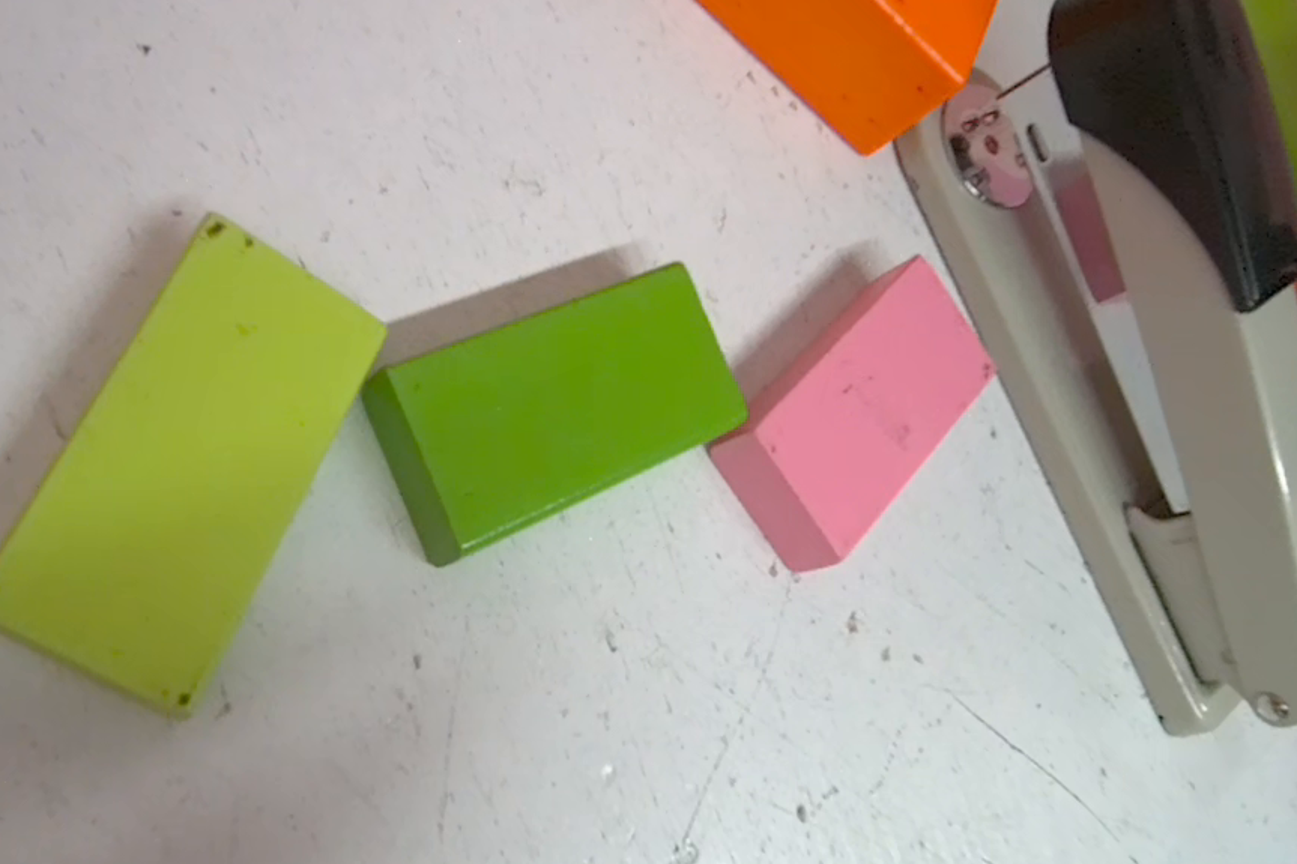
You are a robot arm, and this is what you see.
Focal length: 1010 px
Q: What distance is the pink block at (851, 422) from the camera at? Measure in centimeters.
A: 18.5 centimeters
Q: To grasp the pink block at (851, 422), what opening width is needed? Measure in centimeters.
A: 3.0 centimeters
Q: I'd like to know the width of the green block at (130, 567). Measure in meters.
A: 0.029 meters
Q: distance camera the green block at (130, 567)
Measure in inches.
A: 5.1 inches
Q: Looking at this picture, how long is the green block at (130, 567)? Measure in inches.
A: 2.3 inches
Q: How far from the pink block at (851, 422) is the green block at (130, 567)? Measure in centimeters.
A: 12.5 centimeters
